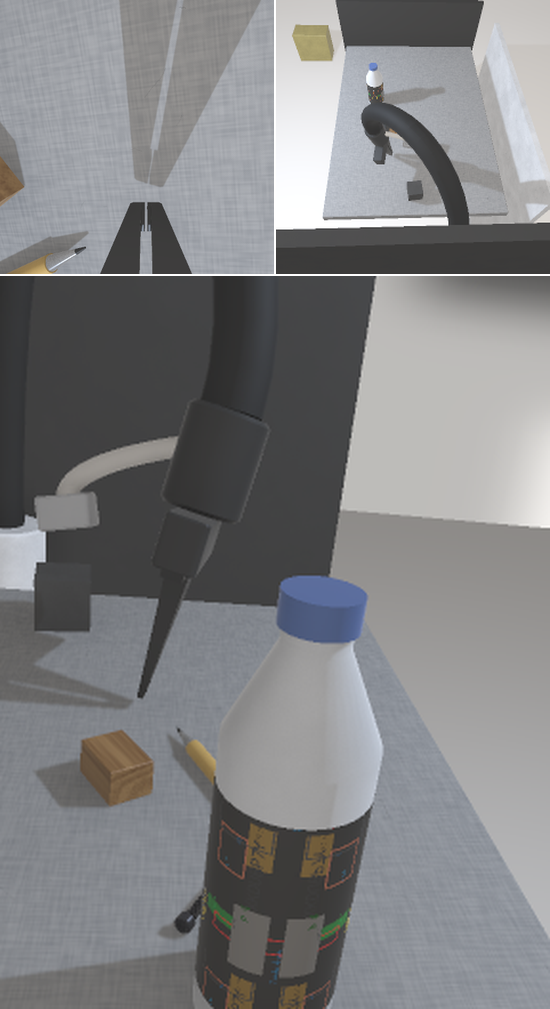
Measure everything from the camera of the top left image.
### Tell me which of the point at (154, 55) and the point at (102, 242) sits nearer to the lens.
The point at (154, 55).

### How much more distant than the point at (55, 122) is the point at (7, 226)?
Approximately 2.2 centimetres.

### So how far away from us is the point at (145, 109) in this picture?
Approximately 12.0 centimetres.

